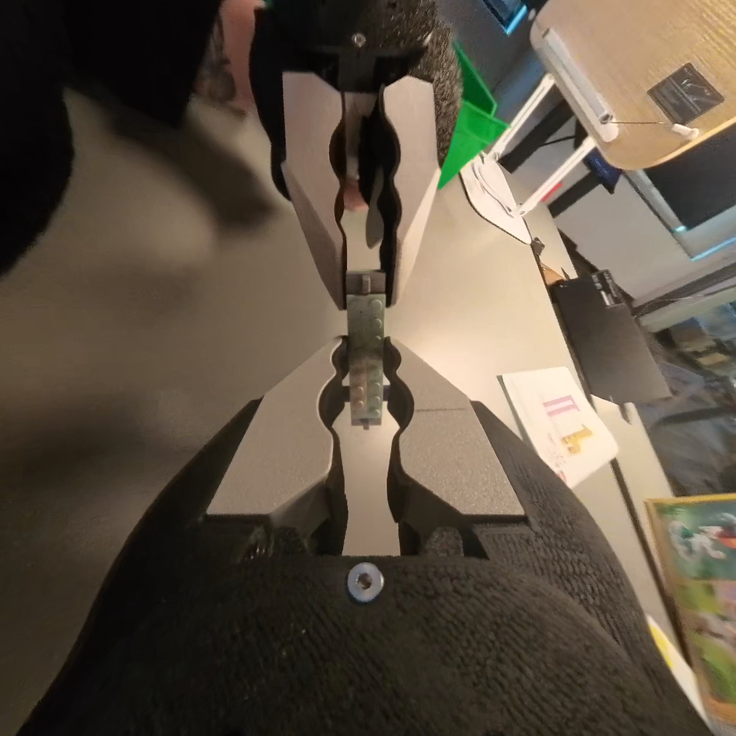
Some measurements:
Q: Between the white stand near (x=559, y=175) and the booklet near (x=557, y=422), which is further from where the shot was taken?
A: The white stand.
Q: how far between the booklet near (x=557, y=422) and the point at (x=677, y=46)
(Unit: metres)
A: About 0.465 meters.
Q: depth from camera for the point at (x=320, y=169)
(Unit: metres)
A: About 0.128 meters.
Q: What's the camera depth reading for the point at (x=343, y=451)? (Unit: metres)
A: About 0.192 meters.
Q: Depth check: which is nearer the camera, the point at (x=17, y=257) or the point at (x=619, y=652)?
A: The point at (x=619, y=652).
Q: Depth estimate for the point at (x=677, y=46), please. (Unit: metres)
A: About 0.363 meters.
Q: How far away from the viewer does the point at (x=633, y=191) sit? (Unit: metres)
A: About 3.048 meters.
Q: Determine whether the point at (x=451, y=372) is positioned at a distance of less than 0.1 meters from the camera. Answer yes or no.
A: No.
